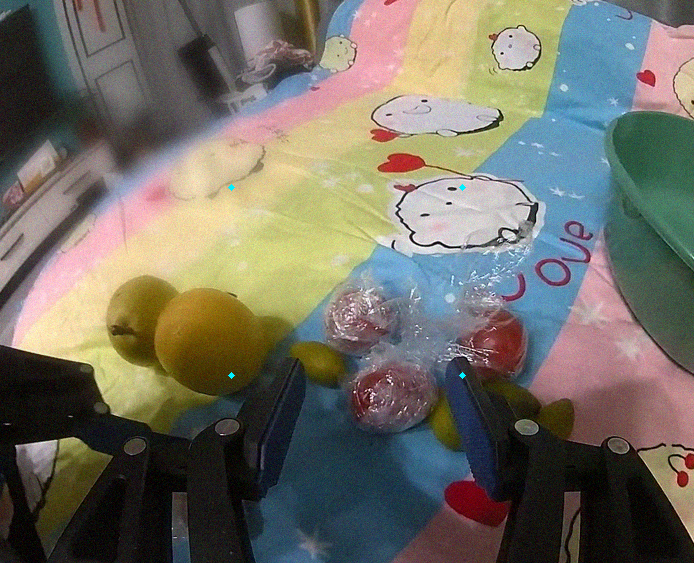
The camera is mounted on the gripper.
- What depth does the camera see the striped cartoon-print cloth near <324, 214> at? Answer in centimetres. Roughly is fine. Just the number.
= 25
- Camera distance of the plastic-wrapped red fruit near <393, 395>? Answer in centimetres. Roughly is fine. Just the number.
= 12
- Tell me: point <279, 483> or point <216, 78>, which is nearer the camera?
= point <279, 483>
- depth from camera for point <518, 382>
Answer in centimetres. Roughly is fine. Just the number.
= 13
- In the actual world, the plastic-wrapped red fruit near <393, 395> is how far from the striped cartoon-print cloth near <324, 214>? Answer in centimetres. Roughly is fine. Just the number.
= 17
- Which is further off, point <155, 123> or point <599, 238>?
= point <155, 123>
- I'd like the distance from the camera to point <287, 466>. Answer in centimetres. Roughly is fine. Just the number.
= 12
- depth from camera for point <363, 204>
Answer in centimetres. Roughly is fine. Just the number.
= 25
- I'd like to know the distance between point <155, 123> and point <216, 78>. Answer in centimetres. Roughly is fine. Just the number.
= 123
